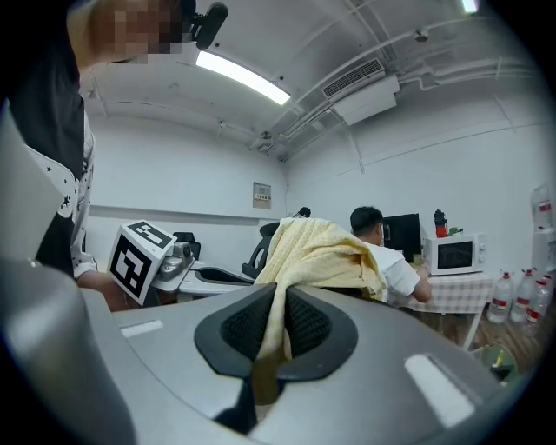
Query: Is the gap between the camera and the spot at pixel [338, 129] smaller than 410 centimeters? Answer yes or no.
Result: Yes.
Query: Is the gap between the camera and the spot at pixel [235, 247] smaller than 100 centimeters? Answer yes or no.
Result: No.
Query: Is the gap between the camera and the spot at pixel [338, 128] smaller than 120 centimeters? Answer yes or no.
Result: No.
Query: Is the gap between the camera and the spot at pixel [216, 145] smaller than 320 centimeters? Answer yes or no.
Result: Yes.
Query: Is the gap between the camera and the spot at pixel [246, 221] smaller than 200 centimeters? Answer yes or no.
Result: No.
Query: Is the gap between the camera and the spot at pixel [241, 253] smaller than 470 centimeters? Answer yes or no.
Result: Yes.
